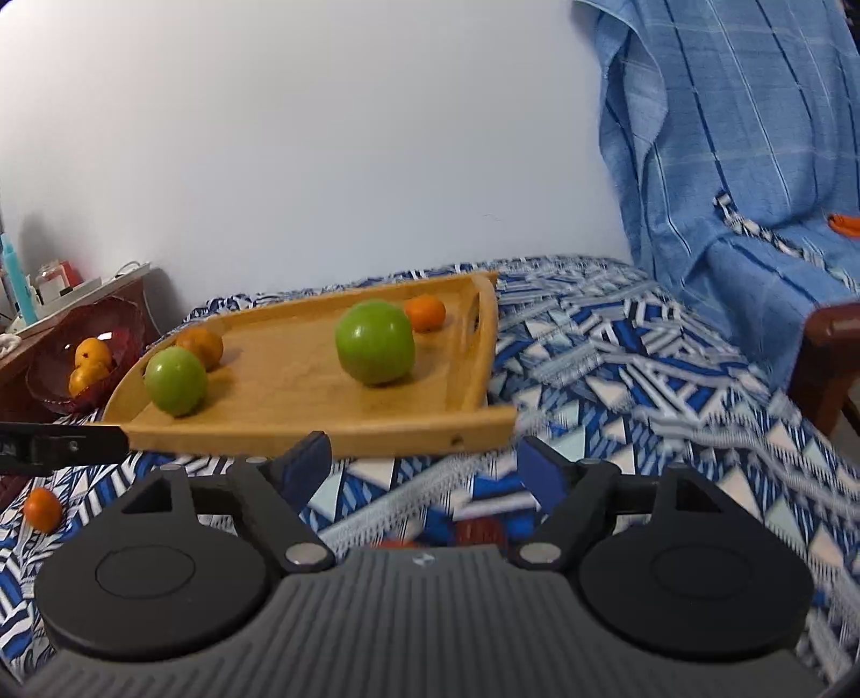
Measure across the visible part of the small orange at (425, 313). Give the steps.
True span ~ 3.2 cm
Endpoints: (420, 296), (431, 330)
Apparent span = sqrt((431 - 420)**2 + (330 - 296)**2) = 36 px
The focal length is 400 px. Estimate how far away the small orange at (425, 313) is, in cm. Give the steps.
Distance from the camera = focal length * true span / apparent span = 400 * 3.2 / 36 = 35.6 cm
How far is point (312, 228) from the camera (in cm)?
68.8
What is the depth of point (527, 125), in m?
0.575
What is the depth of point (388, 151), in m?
0.617
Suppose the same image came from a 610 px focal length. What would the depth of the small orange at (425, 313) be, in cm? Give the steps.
Distance from the camera = focal length * true span / apparent span = 610 * 3.2 / 36 = 54.2 cm
